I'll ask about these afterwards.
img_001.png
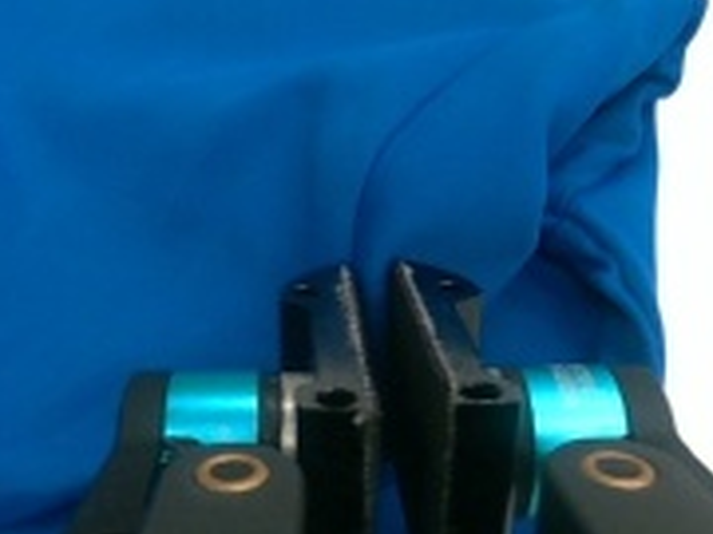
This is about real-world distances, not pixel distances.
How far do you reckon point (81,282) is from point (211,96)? 3.7 cm.
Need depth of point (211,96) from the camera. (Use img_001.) 14.1 cm.
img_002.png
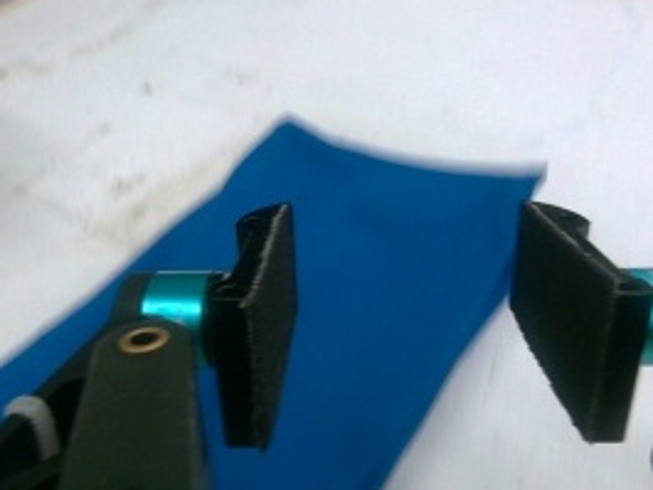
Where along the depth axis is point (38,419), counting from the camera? 6.9 cm.
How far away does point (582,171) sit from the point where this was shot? 26.2 cm.
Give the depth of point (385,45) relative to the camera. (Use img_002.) 38.7 cm.
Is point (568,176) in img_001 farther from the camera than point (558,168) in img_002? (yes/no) No.
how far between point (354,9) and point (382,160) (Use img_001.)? 4.3 cm.
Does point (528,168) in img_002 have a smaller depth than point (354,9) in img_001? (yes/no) No.
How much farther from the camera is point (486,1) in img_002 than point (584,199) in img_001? 28.6 cm.
